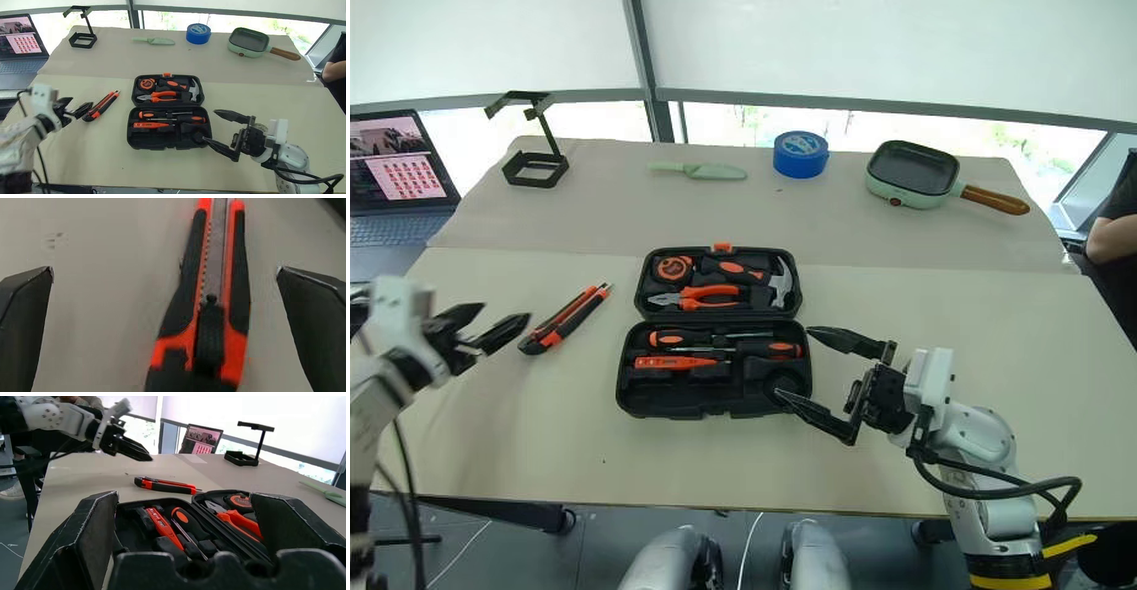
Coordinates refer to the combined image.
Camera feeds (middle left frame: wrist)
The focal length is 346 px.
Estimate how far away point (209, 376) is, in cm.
13.6
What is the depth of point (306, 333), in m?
0.085
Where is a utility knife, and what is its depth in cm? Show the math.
Pixel: (203, 313)
Opposite edges: (171, 299), (249, 319)
Span in the image = √((249 - 171)² + (319 - 299)²) = 81 px
True span ≈ 3.6 cm
Depth = focal length × true span / span in the image = 346 × 3.6 / 81 = 15.4 cm
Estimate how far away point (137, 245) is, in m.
0.191
